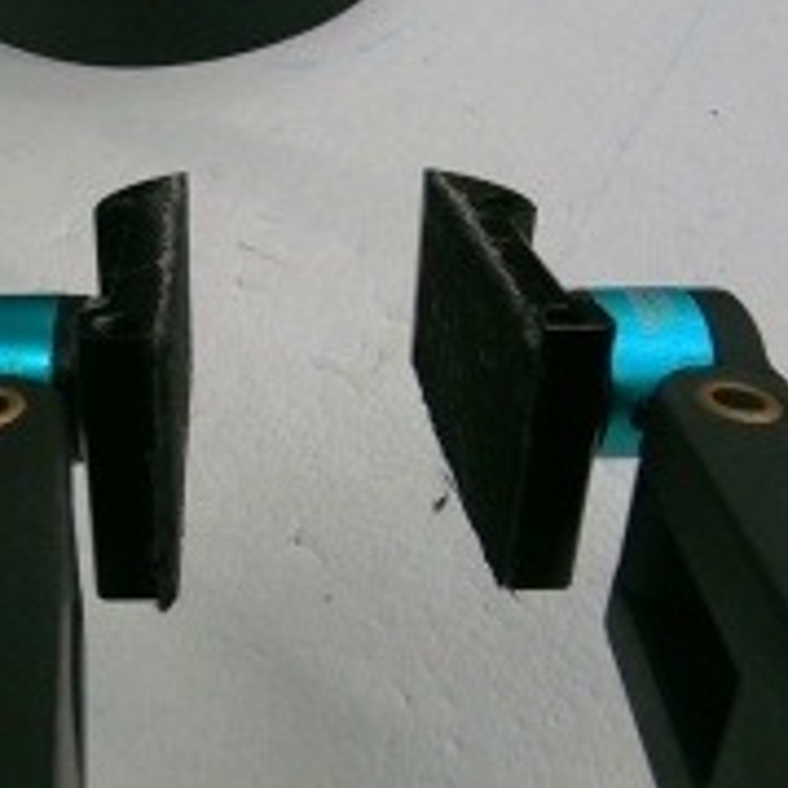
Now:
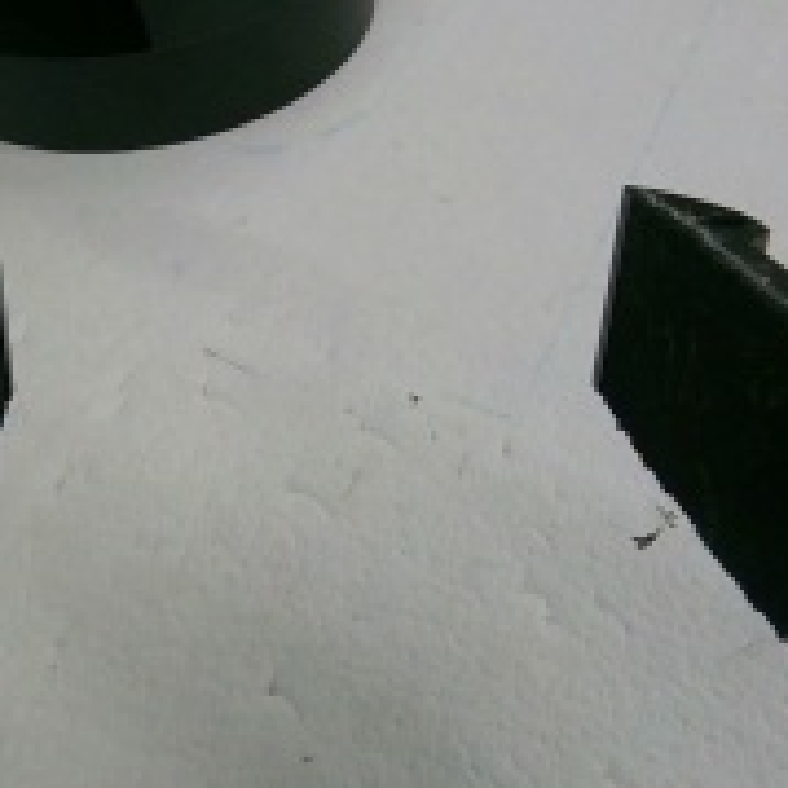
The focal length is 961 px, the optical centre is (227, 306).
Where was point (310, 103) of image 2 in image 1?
[345, 22]
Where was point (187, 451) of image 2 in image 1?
[221, 333]
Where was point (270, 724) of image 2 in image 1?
[295, 568]
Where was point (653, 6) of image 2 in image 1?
out of view
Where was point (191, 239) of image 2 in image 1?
[227, 146]
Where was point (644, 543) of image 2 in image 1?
hidden
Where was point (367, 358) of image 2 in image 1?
[394, 253]
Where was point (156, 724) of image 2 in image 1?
[189, 566]
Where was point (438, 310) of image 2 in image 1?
hidden
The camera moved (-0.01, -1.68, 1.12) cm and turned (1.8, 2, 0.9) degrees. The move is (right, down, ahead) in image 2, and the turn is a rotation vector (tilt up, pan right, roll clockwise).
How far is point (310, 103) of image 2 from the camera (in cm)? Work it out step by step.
In image 1: (345, 22)
Lens distortion: small
Without the rotation = (345, 22) rotated by (-1.8, -2, -0.9) degrees = (306, 54)
Shift in y = 54 - 103 = -49 px
Pixels from centre = 54 - 306 = -252 px
Depth = (focal length * move down - pixels from centre * move ahead) / shift = (961 * (-1.68) - (-252) * 1.12) / (-49) = (-1614.48 - (-282.24)) / (-49) = -1332.24 / (-49) = 27.2 cm
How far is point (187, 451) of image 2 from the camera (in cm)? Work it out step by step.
In image 1: (221, 333)
Lens distortion: small
Without the rotation = (221, 333) rotated by (-1.8, -2, -0.9) degrees = (188, 364)
Shift in y = 364 - 451 = -87 px
Pixels from centre = 364 - 306 = 58 px
Depth = (focal length * move down - pixels from centre * move ahead) / shift = (961 * (-1.68) - 58 * 1.12) / (-87) = (-1614.48 - 64.96) / (-87) = -1679.44 / (-87) = 19.3 cm
